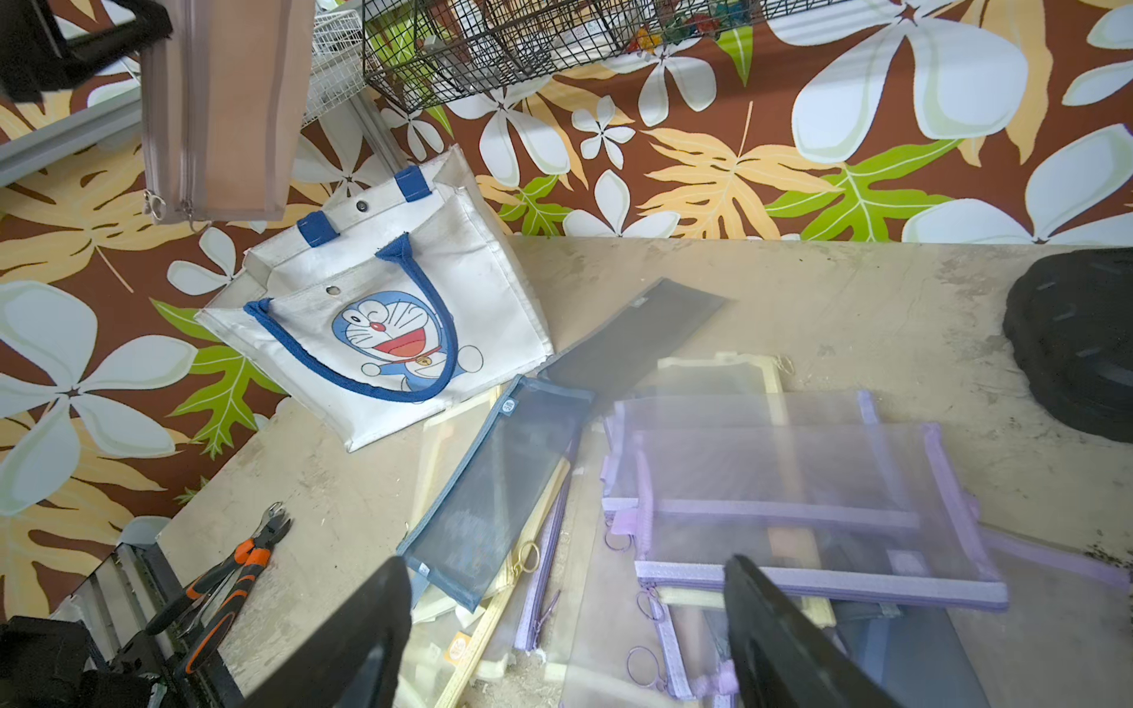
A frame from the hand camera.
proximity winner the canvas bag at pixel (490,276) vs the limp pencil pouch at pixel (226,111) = limp pencil pouch
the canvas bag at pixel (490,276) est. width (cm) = 31
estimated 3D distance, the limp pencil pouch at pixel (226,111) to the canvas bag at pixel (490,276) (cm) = 25
